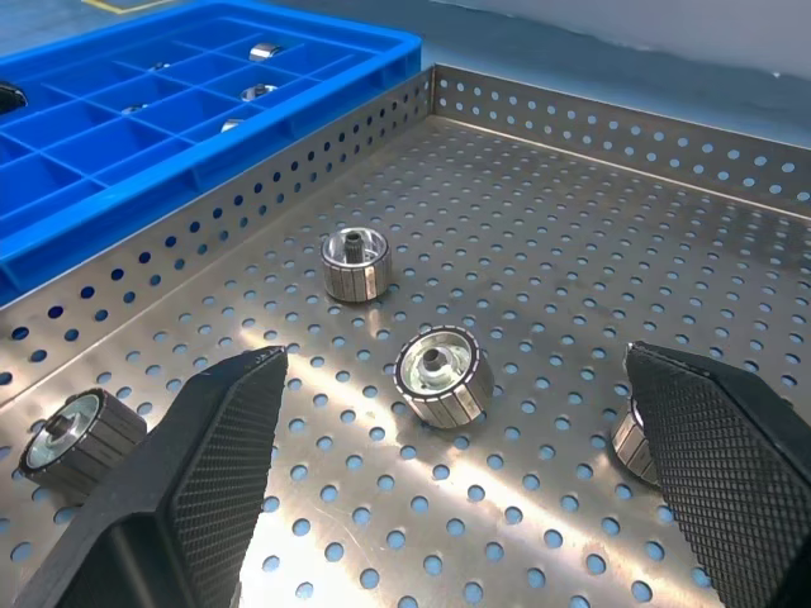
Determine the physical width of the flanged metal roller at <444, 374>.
3.7 cm
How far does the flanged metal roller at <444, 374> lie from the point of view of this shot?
21.2 cm
